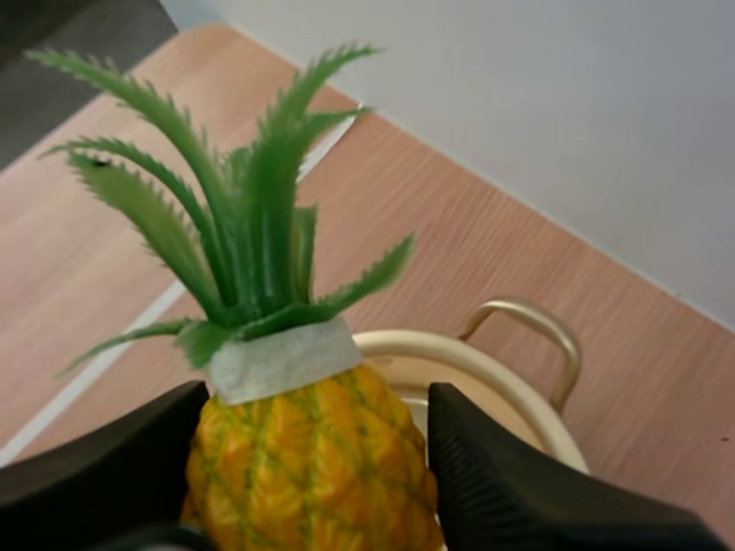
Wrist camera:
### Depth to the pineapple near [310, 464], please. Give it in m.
0.084 meters.

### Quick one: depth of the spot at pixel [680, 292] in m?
0.274 meters.

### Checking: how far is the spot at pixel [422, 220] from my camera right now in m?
0.322 meters.

